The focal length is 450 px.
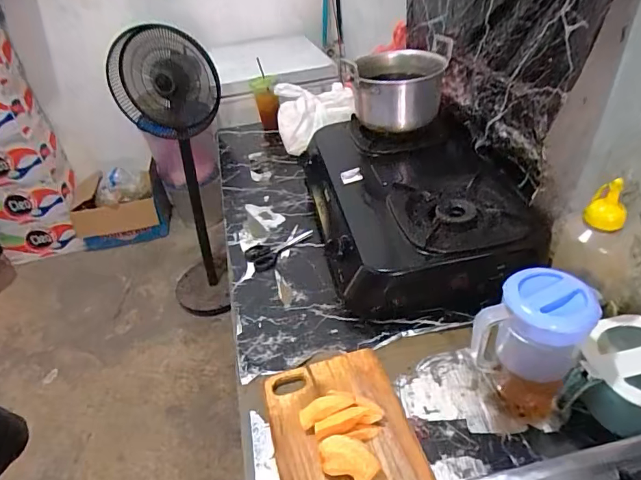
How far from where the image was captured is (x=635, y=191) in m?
0.625

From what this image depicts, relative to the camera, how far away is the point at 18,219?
6.250 ft

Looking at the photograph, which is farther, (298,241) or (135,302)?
(135,302)

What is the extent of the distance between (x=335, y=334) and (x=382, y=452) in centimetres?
21.5

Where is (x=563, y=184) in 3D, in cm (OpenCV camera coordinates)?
(40.0, -9.1, 73.6)

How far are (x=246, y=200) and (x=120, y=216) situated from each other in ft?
3.568

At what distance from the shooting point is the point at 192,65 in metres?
1.270

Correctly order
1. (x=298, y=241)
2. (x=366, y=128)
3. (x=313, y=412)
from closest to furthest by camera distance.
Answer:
(x=313, y=412) → (x=298, y=241) → (x=366, y=128)

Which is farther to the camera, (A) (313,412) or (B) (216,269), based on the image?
(B) (216,269)

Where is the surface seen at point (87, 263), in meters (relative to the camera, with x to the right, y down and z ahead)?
(-1.030, 0.104, 1.972)

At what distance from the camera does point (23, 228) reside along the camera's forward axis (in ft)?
6.264

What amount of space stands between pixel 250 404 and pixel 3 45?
1613 millimetres

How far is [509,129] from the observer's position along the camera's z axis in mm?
844

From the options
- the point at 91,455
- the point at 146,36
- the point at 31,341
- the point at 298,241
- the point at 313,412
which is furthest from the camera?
the point at 31,341

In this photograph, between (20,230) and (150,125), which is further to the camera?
(20,230)

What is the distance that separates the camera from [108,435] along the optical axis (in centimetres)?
143.6

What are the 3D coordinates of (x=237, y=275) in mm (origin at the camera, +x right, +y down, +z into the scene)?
(-161, 70, 873)

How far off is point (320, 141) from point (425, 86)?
298 millimetres

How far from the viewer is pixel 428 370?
0.665m

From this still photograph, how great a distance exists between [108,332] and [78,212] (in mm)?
535

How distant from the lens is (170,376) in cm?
157.7

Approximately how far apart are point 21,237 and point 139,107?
1019 mm

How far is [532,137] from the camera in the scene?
2.545ft
